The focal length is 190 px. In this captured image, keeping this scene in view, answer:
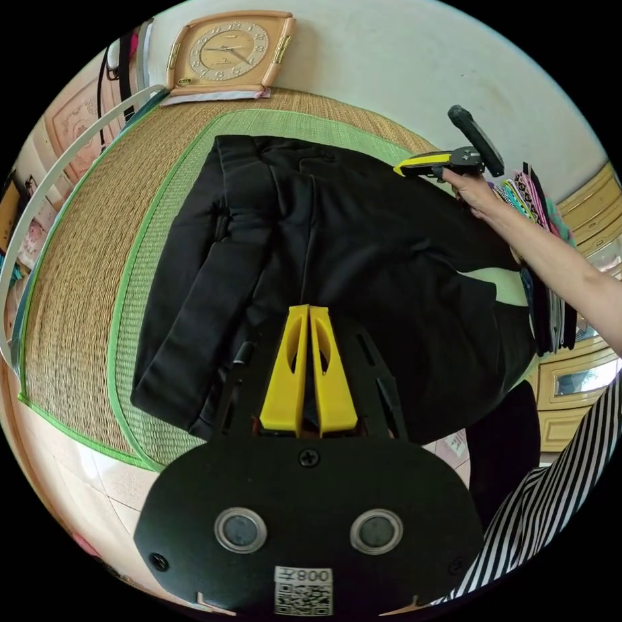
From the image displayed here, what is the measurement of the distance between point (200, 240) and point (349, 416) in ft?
0.696

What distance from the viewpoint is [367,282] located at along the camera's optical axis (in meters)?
0.214

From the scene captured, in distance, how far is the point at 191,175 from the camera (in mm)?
207

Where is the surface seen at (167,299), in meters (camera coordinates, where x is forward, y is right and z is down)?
(0.156, -0.143, -0.012)

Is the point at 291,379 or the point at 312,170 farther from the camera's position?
the point at 312,170

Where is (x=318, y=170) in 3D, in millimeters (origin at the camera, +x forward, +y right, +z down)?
(253, 12, -223)

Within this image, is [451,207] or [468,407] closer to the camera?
[468,407]

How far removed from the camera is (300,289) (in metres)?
0.183

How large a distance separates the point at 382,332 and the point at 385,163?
14.71 inches

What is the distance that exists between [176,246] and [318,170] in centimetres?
23.4

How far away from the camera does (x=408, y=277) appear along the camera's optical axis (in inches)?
9.44

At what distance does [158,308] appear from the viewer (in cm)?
15.1

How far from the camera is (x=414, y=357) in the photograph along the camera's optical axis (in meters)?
0.207

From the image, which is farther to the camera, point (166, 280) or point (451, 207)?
point (451, 207)

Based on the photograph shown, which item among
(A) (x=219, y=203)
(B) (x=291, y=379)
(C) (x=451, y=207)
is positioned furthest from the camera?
(C) (x=451, y=207)

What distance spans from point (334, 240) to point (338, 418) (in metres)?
0.199

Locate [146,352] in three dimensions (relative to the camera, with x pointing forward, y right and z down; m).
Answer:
(0.136, -0.157, 0.039)

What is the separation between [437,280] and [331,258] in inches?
7.37

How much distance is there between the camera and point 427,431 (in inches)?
7.38

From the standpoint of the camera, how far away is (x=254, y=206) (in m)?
0.192

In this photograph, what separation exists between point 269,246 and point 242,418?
0.166 meters

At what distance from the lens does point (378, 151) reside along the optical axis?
35.2cm

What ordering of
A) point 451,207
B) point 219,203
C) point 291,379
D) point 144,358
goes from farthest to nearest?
1. point 451,207
2. point 219,203
3. point 144,358
4. point 291,379
